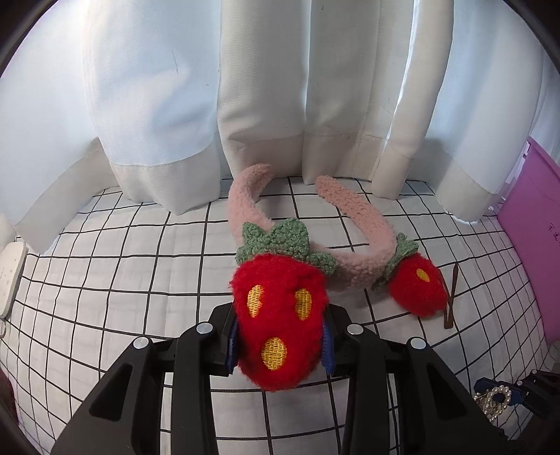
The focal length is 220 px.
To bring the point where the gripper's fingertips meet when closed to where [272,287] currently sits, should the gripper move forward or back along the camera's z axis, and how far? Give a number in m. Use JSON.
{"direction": "back", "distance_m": 0.037}

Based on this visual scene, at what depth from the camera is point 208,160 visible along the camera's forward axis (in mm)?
197

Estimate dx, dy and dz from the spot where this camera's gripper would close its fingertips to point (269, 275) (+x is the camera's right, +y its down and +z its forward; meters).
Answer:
(-0.005, -0.016, -0.033)

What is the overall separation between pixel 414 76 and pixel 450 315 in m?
0.237

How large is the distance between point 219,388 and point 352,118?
0.277 metres

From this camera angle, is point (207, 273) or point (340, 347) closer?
point (340, 347)

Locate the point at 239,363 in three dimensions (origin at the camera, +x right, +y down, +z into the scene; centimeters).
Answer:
(-1.8, 5.7, 8.2)

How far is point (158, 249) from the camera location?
19.0 cm

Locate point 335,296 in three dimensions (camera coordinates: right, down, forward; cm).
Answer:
(4.6, 5.2, 17.2)

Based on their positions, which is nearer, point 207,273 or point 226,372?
point 226,372

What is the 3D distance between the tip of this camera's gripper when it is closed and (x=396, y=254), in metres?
0.097

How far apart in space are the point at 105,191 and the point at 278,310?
33.0cm

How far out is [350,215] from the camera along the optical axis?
0.229 metres

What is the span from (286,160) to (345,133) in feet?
0.245

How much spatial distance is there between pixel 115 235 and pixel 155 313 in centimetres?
11.6

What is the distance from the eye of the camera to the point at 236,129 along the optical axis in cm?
17.2

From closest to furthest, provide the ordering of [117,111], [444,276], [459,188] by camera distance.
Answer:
[117,111] < [444,276] < [459,188]

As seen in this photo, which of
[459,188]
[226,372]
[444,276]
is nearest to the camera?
[226,372]

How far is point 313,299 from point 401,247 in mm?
106

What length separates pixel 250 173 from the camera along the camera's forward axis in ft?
0.607

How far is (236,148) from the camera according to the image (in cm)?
18.8

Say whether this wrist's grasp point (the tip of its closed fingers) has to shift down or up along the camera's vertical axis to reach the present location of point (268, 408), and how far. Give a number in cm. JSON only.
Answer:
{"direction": "down", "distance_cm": 8.6}

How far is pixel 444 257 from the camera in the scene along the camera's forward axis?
201 millimetres

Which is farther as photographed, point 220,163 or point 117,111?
point 220,163

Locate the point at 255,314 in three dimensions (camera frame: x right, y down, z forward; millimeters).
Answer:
(-10, 34, 86)

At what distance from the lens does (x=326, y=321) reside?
0.085 metres

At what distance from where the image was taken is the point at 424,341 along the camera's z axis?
63 mm
